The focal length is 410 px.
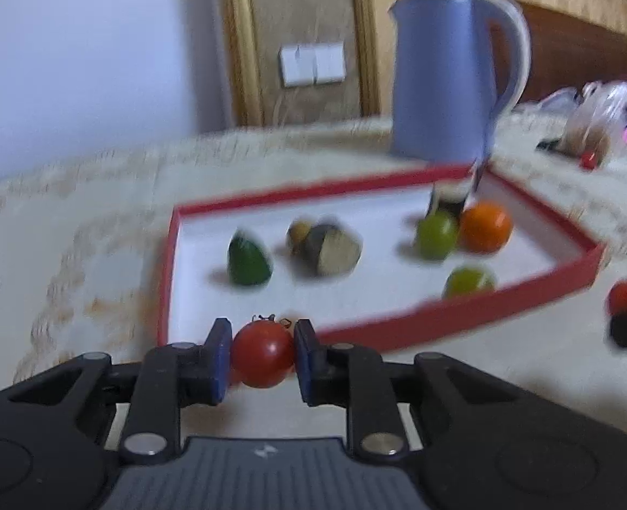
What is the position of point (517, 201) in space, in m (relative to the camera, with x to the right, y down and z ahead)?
(0.200, -0.048, 0.355)

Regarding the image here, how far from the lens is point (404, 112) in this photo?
0.514 meters

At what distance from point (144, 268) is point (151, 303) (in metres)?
0.052

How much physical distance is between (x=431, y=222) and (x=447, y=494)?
272 mm

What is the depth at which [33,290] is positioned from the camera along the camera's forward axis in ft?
0.943

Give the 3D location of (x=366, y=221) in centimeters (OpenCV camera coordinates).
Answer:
(4.9, -3.1, 36.9)

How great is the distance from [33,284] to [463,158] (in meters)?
0.516

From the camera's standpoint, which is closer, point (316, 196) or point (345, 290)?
point (345, 290)

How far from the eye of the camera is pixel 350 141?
0.624m

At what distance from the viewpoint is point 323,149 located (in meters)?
0.585

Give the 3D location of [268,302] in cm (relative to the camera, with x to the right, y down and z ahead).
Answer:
(-3.0, 3.2, 27.4)

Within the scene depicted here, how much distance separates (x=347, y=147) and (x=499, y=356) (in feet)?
1.417

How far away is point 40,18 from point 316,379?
3.347 feet

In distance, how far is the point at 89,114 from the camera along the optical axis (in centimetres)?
82.3

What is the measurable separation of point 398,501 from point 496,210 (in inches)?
11.84

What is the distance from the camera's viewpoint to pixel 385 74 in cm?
106.2

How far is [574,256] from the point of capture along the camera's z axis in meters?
0.283

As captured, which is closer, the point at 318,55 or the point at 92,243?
the point at 92,243

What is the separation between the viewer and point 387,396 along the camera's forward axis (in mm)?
84

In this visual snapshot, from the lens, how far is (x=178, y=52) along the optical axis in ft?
2.827

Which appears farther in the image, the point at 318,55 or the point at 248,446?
the point at 318,55

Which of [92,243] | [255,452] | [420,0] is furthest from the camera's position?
[420,0]

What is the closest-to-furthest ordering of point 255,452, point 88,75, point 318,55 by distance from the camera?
point 255,452 < point 88,75 < point 318,55
